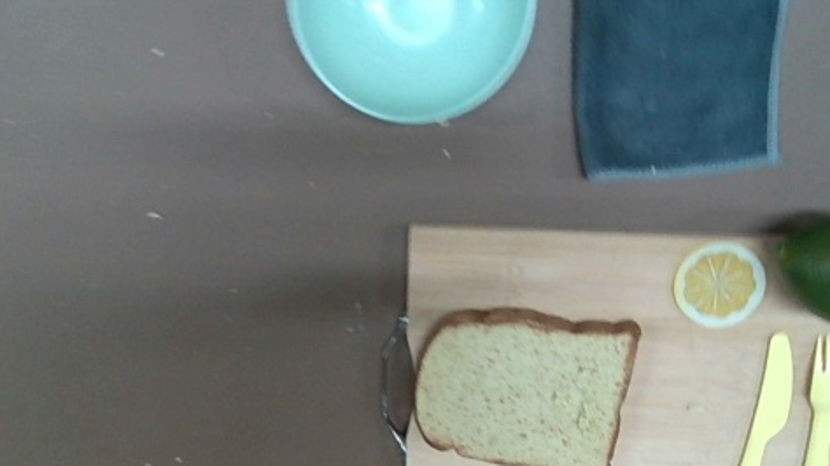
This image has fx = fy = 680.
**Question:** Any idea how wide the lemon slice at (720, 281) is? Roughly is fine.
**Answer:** approximately 6 cm

